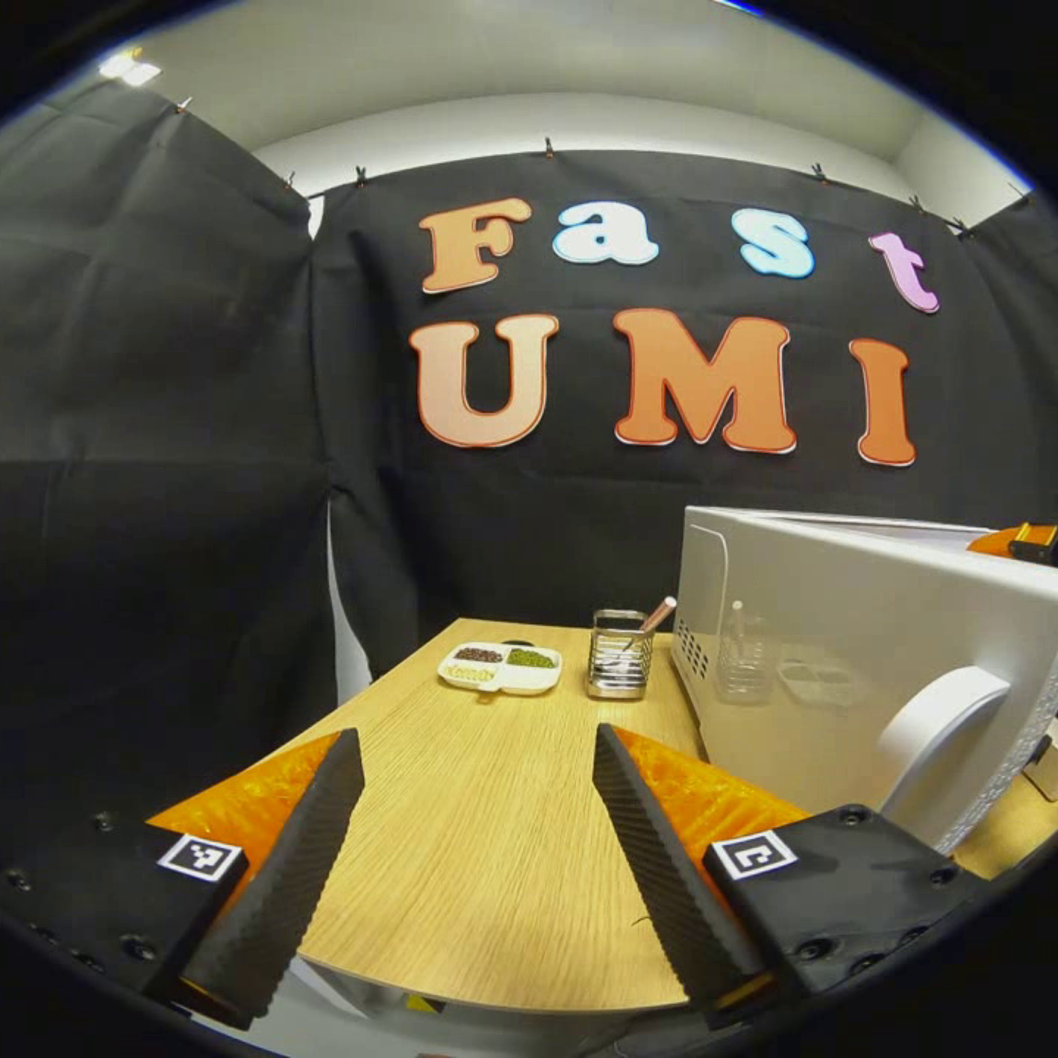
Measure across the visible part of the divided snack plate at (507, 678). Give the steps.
Physical span: about 16.6 cm
Opposite edges: (440, 663), (560, 672)
Apparent span = sqrt((560 - 440)^2 + (672 - 663)^2) = 120 px
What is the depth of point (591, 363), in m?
0.863
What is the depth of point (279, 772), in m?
0.108
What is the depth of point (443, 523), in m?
1.014
